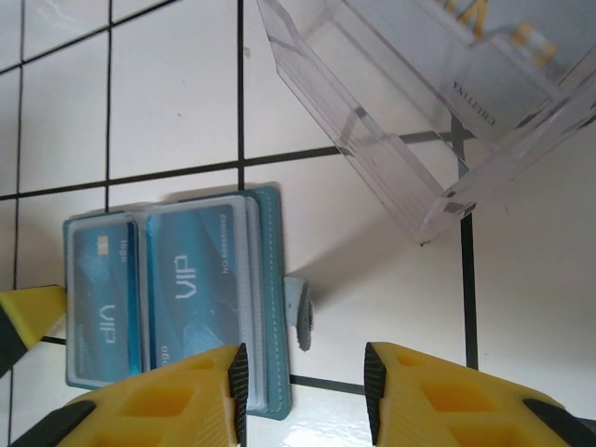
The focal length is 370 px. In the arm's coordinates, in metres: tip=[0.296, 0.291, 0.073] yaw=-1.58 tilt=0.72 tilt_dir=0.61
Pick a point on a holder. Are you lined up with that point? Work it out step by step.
Holder: pixel (272, 280)
Where the gripper would land, going straight down: (375, 325)
Error right in the picture: about -0.043 m
Error up in the picture: about 0.019 m
Picture right, in the arm's axes = (cos(yaw), sin(yaw)) = (cos(-1.58), sin(-1.58)) = (-0.009, -1.000)
Picture up, in the arm's axes = (-sin(yaw), cos(yaw)) = (1.000, -0.009)
Move = error right * picture right + error up * picture up = -0.043 * (-0.009, -1.000) + 0.019 * (1.000, -0.009) = (0.019, 0.043) m
New position = tip + move = (0.296, 0.291) + (0.019, 0.043) = (0.315, 0.334) m
Distance to move = sqrt(0.019^2 + 0.043^2) = 0.047 m
Lined up (within 0.02 m)? 0.047 >= 0.02, so no
